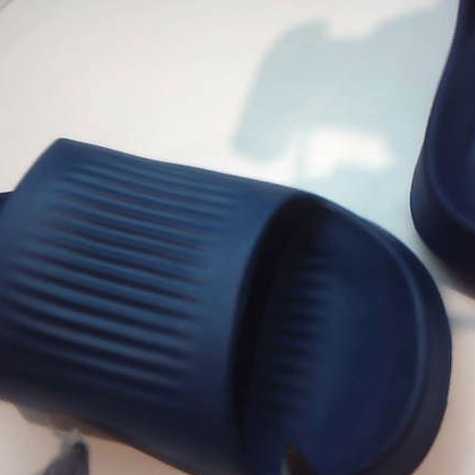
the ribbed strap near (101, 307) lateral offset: left: 3.1 cm
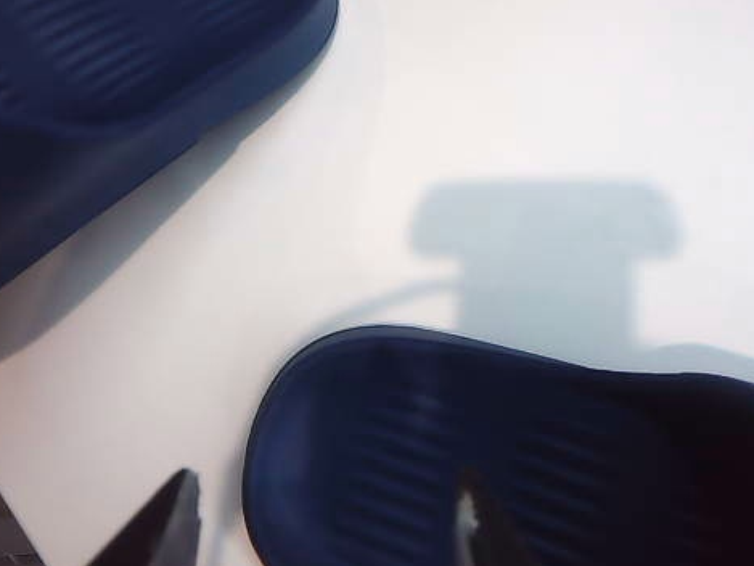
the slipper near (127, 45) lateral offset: left: 8.2 cm
